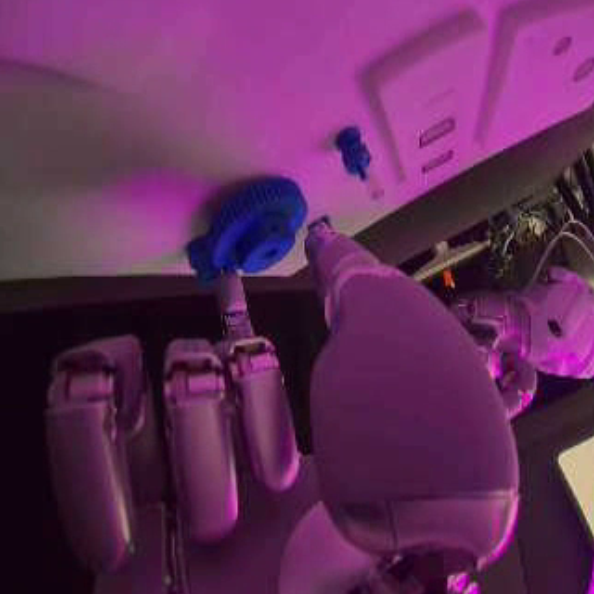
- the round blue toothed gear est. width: 4.2 centimeters
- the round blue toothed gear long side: 7.4 centimeters
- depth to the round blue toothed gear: 12.6 centimeters
